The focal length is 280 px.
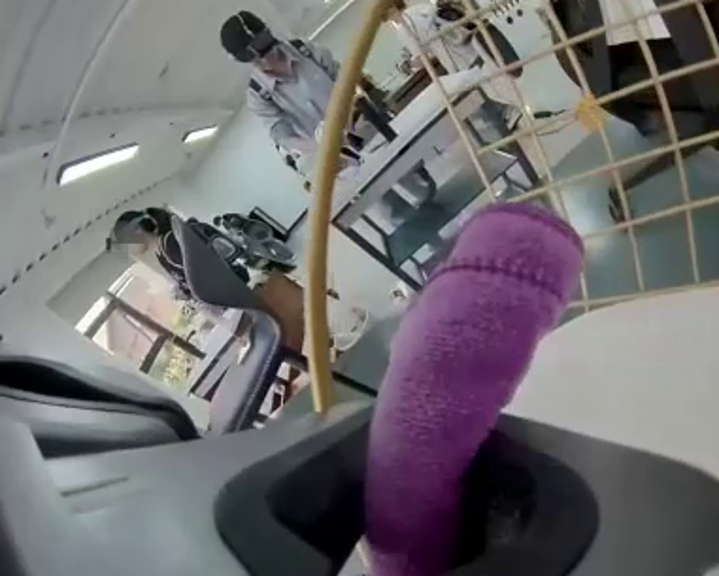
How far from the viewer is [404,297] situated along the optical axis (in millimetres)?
1601

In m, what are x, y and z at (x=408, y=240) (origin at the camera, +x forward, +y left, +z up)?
(1.113, -0.194, 0.189)

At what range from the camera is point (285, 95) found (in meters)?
1.032

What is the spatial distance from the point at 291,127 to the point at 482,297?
1.283 meters

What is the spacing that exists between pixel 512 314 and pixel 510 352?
10mm

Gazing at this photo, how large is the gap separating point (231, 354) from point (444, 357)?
1357 millimetres

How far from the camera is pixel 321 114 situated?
107.5 centimetres

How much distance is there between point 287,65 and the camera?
3.140ft

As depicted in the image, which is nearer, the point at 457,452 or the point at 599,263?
the point at 457,452

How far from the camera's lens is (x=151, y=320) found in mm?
3598

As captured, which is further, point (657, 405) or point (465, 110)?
point (465, 110)

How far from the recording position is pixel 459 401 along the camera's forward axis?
0.227 ft

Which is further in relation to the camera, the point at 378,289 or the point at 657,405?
the point at 378,289

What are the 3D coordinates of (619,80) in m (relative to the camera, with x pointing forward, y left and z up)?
(0.262, -0.397, 0.331)

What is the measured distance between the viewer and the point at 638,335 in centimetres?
11.6

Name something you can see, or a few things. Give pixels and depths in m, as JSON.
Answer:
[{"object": "cloth", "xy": [463, 338], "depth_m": 0.069}]

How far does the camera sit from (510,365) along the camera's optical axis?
0.067 m

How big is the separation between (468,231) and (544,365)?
0.120 m
